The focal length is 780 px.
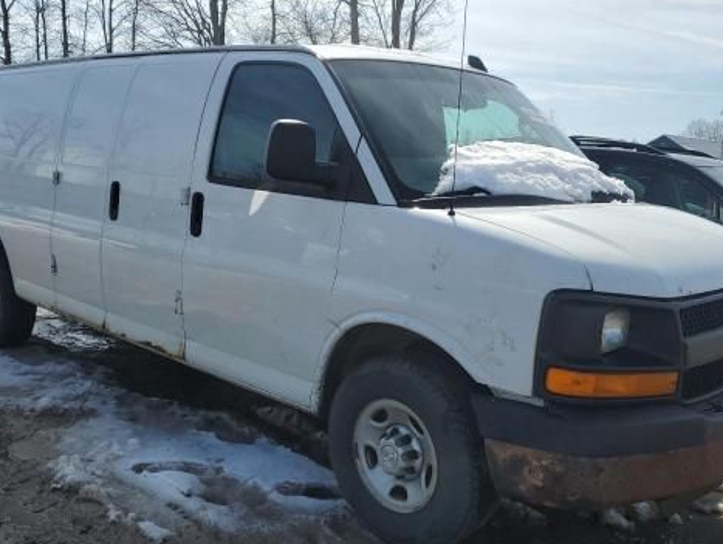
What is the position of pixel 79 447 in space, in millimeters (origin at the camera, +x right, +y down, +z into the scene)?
(-1561, 969, 4294)

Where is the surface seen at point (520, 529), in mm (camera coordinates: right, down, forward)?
(747, 1203, 3636)

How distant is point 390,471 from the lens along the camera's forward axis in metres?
3.31

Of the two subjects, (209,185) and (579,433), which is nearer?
(579,433)

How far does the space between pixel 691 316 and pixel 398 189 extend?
1.25 metres

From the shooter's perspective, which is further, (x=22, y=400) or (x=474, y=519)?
(x=22, y=400)

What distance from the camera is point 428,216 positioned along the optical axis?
10.2 feet

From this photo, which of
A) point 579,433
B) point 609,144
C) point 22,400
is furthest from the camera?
point 609,144

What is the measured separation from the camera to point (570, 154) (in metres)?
4.19

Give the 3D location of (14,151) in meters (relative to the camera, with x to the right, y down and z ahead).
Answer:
(-2.56, -0.89, 5.73)

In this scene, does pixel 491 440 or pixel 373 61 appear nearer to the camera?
pixel 491 440

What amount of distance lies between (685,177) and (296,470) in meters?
3.87

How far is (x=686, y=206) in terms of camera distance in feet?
19.5

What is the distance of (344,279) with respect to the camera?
133 inches

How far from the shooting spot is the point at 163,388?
538cm

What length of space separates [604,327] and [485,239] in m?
0.54

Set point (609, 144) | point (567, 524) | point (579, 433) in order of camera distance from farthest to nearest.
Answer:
1. point (609, 144)
2. point (567, 524)
3. point (579, 433)

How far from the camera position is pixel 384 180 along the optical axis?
10.9 feet

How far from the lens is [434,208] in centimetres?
321

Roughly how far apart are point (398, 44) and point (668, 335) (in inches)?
1472

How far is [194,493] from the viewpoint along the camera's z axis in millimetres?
3766

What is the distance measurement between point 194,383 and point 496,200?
3.00 metres

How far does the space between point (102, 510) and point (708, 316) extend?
2.78 m
